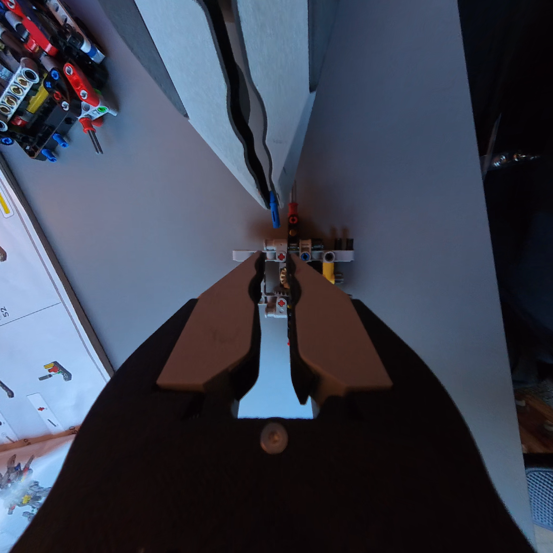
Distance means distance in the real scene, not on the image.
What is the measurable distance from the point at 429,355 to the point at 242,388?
0.576 ft

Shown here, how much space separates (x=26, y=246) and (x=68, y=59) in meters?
0.149

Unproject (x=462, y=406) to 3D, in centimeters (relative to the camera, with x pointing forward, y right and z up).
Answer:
(19.0, 15.2, -10.6)

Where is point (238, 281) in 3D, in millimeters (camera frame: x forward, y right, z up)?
(105, -17, -2)

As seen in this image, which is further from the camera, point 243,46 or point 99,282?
point 99,282

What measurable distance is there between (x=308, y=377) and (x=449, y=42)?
214 millimetres

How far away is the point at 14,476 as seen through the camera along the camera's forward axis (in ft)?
0.738

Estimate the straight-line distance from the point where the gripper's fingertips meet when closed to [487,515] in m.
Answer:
0.130

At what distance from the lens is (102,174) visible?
0.185m

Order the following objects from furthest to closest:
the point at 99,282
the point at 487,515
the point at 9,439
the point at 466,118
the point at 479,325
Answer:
the point at 9,439 → the point at 99,282 → the point at 479,325 → the point at 466,118 → the point at 487,515

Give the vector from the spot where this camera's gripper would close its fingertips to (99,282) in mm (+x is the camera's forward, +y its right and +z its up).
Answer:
(52, -155, -20)

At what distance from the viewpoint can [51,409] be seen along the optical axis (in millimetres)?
232

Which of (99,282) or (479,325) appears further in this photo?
(99,282)

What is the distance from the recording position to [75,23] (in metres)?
0.151

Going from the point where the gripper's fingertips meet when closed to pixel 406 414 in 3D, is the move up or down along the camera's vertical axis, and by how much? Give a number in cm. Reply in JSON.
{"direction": "down", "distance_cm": 4.9}

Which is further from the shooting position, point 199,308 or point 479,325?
point 479,325

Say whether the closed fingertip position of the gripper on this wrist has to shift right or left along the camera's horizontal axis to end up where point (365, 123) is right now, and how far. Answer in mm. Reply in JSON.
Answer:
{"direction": "right", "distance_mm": 61}

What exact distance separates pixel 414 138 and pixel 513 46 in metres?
0.171

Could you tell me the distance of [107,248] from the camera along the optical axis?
19.7 cm

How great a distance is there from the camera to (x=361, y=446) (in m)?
0.049

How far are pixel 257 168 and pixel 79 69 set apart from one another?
139mm

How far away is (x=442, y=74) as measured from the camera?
148 millimetres

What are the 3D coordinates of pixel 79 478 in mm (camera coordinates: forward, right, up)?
(47, -40, -41)

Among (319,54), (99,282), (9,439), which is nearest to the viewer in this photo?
(319,54)

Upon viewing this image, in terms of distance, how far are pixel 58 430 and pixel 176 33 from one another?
345 mm

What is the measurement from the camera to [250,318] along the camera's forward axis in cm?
8.6

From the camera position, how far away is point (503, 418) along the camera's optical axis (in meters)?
0.188
